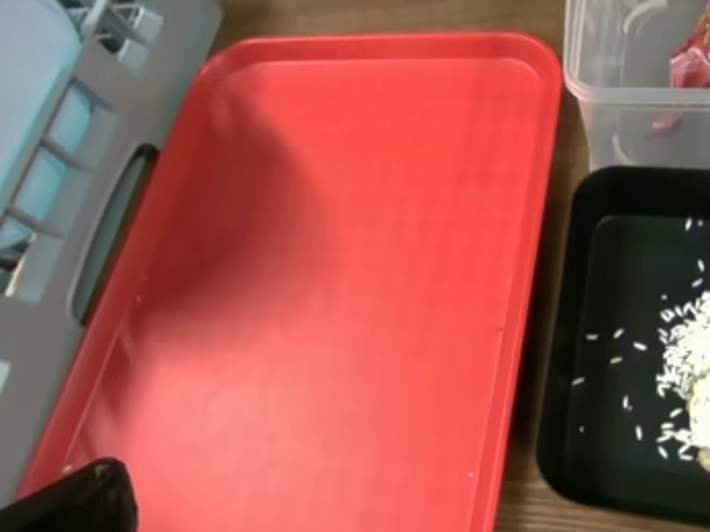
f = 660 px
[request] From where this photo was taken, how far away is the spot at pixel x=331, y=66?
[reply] 0.525 m
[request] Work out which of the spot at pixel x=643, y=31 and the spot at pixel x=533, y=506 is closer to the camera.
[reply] the spot at pixel x=533, y=506
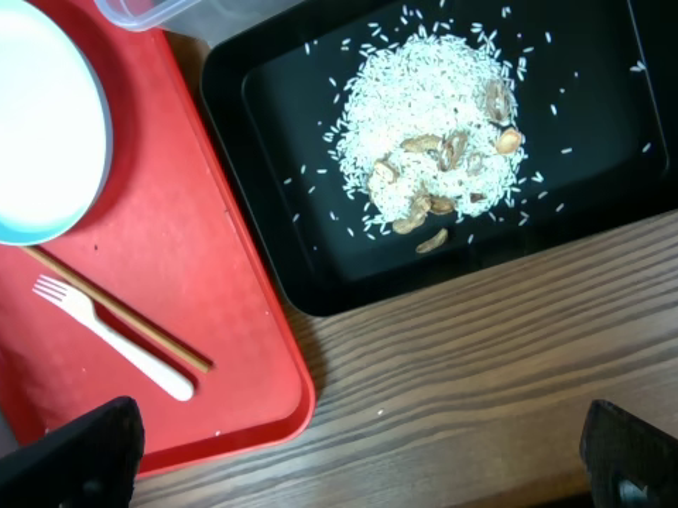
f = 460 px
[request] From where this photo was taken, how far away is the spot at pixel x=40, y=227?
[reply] 0.381 m
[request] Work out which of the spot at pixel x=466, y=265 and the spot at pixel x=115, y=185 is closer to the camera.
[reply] the spot at pixel x=466, y=265
